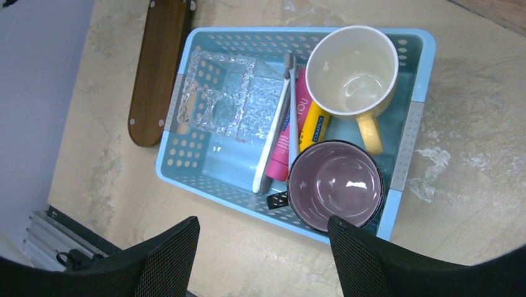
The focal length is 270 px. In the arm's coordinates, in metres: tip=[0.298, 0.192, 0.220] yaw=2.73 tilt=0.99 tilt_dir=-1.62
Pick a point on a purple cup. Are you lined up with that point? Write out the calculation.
Purple cup: pixel (335, 180)
Spot straight below the gripper: (337, 206)
Offset right in the picture ≈ 0.000 m
Offset up in the picture ≈ 0.028 m
Picture right, in the arm's axes = (cos(yaw), sin(yaw)) = (cos(2.73), sin(2.73)) = (-0.916, 0.400)
Picture up, in the arm's axes = (-sin(yaw), cos(yaw)) = (-0.400, -0.916)
Move = offset right × picture right + offset up × picture up = 0.000 × (-0.916, 0.400) + 0.028 × (-0.400, -0.916) = (-0.011, -0.026) m
New position = tip + move = (0.298, 0.192) + (-0.011, -0.026) = (0.287, 0.166) m
Length of the move = √((-0.011)² + (-0.026)²) = 0.028 m
Lined up (within 0.02 m)? 0.028 ≥ 0.02, so no
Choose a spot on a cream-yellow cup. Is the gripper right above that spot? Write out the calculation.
Cream-yellow cup: pixel (351, 73)
Spot straight below the gripper: (337, 206)
Offset right in the picture ≈ 0.022 m
Offset up in the picture ≈ 0.155 m
Picture right, in the arm's axes = (cos(yaw), sin(yaw)) = (cos(2.73), sin(2.73)) = (-0.916, 0.400)
Picture up, in the arm's axes = (-sin(yaw), cos(yaw)) = (-0.400, -0.916)
Move = offset right × picture right + offset up × picture up = 0.022 × (-0.916, 0.400) + 0.155 × (-0.400, -0.916) = (-0.082, -0.133) m
New position = tip + move = (0.298, 0.192) + (-0.082, -0.133) = (0.216, 0.059) m
Length of the move = √((-0.082)² + (-0.133)²) = 0.156 m
Lined up (within 0.02 m)? 0.156 ≥ 0.02, so no
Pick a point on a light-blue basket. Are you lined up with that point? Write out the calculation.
Light-blue basket: pixel (207, 163)
Spot straight below the gripper: (337, 206)
Offset right in the picture ≈ -0.210 m
Offset up in the picture ≈ 0.064 m
Picture right, in the arm's axes = (cos(yaw), sin(yaw)) = (cos(2.73), sin(2.73)) = (-0.916, 0.400)
Picture up, in the arm's axes = (-sin(yaw), cos(yaw)) = (-0.400, -0.916)
Move = offset right × picture right + offset up × picture up = -0.210 × (-0.916, 0.400) + 0.064 × (-0.400, -0.916) = (0.167, -0.143) m
New position = tip + move = (0.298, 0.192) + (0.167, -0.143) = (0.465, 0.049) m
Length of the move = √(0.167² + (-0.143)²) = 0.220 m
Lined up (within 0.02 m)? 0.220 ≥ 0.02, so no
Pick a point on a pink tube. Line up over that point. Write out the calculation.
Pink tube: pixel (278, 165)
Spot straight below the gripper: (337, 206)
Offset right in the picture ≈ -0.073 m
Offset up in the picture ≈ 0.051 m
Picture right, in the arm's axes = (cos(yaw), sin(yaw)) = (cos(2.73), sin(2.73)) = (-0.916, 0.400)
Picture up, in the arm's axes = (-sin(yaw), cos(yaw)) = (-0.400, -0.916)
Move = offset right × picture right + offset up × picture up = -0.073 × (-0.916, 0.400) + 0.051 × (-0.400, -0.916) = (0.046, -0.076) m
New position = tip + move = (0.298, 0.192) + (0.046, -0.076) = (0.344, 0.116) m
Length of the move = √(0.046² + (-0.076)²) = 0.089 m
Lined up before moving (within 0.02 m)? 0.089 ≥ 0.02, so no
